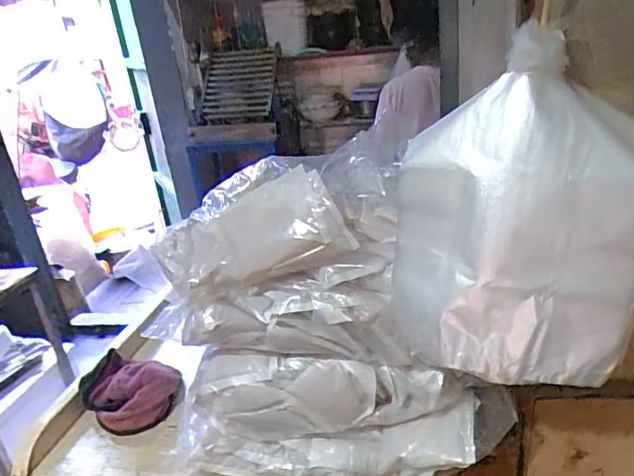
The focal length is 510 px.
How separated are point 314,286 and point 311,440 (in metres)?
0.18

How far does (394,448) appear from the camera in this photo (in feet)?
1.65

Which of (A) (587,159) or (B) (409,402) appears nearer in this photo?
(A) (587,159)

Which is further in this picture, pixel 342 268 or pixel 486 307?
pixel 342 268

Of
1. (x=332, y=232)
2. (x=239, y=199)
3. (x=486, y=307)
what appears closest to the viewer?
(x=486, y=307)

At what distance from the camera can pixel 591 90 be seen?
0.35 m

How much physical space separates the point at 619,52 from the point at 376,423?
391mm

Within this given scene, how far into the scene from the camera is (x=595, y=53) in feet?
1.12

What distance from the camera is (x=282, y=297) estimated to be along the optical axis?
516 millimetres

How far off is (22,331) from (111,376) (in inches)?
66.20

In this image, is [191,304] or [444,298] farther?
[191,304]

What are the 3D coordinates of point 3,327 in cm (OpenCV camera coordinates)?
(-124.0, 35.5, 211.2)

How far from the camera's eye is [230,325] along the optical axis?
0.53 m

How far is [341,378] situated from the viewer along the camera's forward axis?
1.685ft

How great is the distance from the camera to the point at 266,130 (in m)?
2.25

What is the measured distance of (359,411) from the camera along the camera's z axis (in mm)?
512

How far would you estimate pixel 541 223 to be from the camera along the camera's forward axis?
35.5 centimetres

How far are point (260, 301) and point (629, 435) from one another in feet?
1.26

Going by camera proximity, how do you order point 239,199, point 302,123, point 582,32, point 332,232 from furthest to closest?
point 302,123
point 239,199
point 332,232
point 582,32

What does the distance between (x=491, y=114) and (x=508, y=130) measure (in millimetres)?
17

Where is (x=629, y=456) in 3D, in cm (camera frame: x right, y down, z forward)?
(30.8, 21.6, 47.6)

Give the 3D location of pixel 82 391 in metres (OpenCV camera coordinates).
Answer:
(-0.322, 0.212, 0.723)

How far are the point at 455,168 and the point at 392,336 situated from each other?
0.18 metres
